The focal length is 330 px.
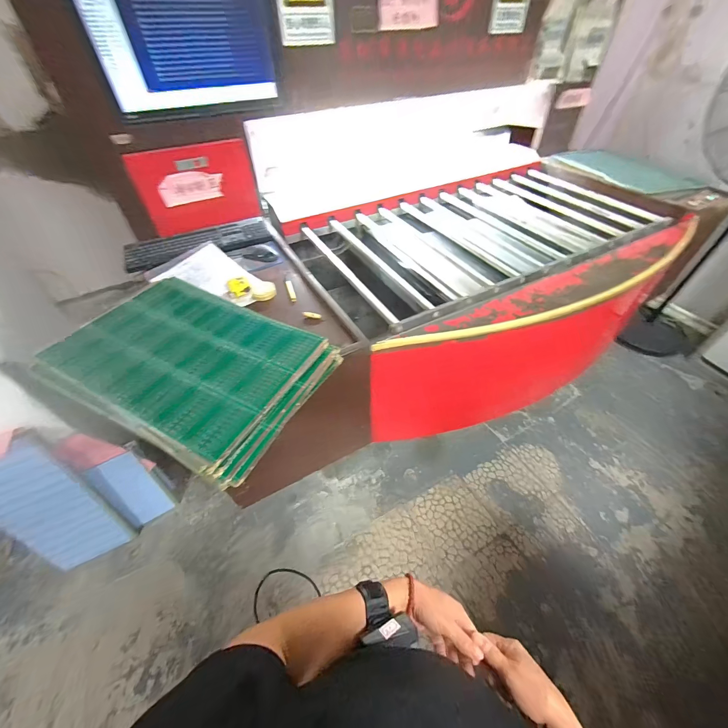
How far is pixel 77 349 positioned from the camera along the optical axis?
67.3cm

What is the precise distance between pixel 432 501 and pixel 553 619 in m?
0.553

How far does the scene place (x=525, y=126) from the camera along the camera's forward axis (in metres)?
1.567

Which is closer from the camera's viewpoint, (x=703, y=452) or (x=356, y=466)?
(x=356, y=466)

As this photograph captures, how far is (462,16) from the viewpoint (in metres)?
1.062

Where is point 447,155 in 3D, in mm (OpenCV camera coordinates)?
(453, -1125, 1768)

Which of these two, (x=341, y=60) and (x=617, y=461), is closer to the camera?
(x=341, y=60)

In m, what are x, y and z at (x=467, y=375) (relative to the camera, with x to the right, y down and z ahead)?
(0.607, 0.070, 1.925)

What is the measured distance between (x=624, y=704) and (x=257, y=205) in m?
2.029

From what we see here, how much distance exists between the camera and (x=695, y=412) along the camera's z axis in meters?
1.764

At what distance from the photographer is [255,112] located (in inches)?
39.58

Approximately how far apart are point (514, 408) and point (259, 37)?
1843mm

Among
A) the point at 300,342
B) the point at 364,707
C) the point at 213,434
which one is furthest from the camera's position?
the point at 300,342

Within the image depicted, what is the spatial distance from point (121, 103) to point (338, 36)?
63.2 cm

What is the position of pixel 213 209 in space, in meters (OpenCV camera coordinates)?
(-0.497, -0.510, 1.083)

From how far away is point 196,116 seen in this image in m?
0.940

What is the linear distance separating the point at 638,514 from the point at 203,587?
1809 mm

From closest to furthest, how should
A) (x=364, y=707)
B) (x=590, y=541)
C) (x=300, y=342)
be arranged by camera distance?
(x=364, y=707), (x=300, y=342), (x=590, y=541)

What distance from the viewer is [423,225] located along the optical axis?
1.247 m

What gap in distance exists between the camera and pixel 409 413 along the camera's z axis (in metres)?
2.021

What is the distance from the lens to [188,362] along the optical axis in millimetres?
653

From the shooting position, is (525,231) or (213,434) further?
(525,231)

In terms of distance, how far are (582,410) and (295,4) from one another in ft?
6.547
